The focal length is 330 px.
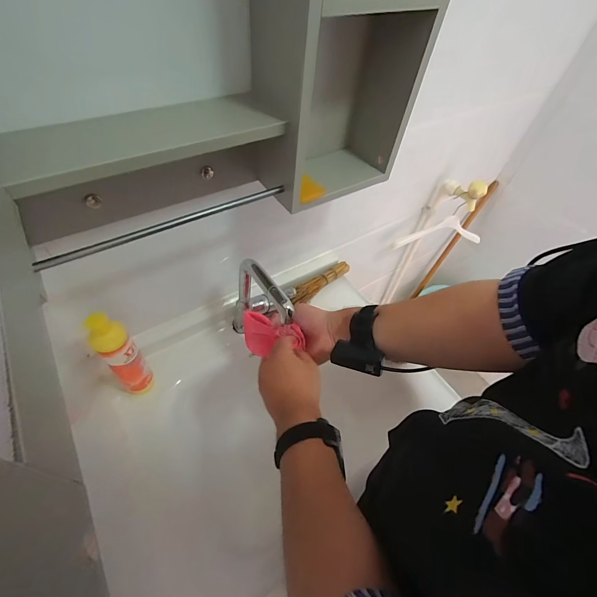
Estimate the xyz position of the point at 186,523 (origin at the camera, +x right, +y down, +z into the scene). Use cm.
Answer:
(-18.9, 38.0, 55.1)

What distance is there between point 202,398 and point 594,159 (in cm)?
140.9

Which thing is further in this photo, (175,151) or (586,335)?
(175,151)

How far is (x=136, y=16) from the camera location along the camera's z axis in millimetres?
360

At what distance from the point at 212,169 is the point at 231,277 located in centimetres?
28.7

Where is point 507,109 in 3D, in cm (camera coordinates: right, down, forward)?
(64.9, -58.8, 101.4)

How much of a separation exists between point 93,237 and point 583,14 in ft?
4.028

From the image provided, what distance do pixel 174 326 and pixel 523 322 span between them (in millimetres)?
623

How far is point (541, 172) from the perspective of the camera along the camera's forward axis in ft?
3.764

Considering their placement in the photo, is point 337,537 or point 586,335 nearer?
point 586,335

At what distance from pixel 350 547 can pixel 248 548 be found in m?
0.338

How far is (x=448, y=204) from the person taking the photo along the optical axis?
0.973 m

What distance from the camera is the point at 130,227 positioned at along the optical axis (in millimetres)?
480

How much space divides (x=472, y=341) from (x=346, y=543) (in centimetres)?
25.0

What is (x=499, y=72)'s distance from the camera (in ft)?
2.959

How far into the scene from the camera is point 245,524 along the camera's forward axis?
1.898 ft

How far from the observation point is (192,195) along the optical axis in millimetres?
506

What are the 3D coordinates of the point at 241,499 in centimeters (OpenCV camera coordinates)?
(-10.8, 37.9, 61.4)

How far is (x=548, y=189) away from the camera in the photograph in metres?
1.165

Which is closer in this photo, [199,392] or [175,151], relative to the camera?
[175,151]

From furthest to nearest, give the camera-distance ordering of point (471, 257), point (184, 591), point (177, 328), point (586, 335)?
point (471, 257), point (177, 328), point (184, 591), point (586, 335)

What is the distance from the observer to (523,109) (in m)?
1.021

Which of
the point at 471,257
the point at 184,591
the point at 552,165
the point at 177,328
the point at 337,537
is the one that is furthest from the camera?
the point at 471,257
